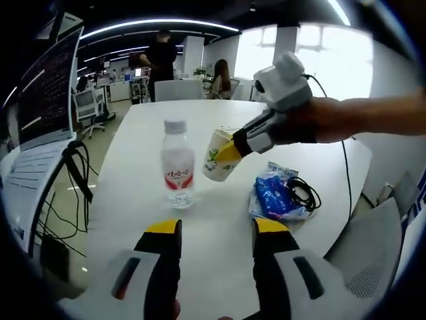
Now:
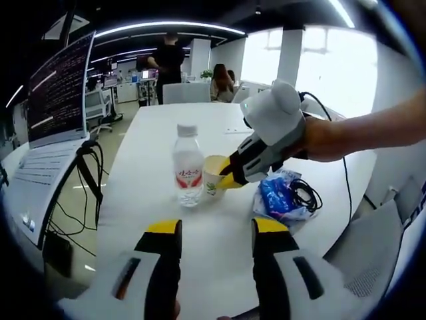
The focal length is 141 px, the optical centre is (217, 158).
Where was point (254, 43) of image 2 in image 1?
[248, 40]
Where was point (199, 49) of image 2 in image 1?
[192, 47]
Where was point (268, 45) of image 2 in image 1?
[262, 42]
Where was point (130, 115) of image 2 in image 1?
[122, 114]
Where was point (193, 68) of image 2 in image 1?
[186, 65]
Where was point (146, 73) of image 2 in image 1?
[139, 71]
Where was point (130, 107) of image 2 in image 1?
[123, 106]
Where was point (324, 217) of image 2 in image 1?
[323, 216]
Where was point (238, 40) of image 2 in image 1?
[232, 37]
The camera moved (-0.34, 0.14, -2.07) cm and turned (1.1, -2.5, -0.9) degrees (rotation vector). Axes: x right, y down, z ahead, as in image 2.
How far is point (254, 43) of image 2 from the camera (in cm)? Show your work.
Match in image 1: (248, 40)
Lens distortion: too large to triangulate
Depth ≈ 325.0 cm
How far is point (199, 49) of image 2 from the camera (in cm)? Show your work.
Match in image 1: (192, 47)
Lens distortion: too large to triangulate
Depth ≈ 466.2 cm
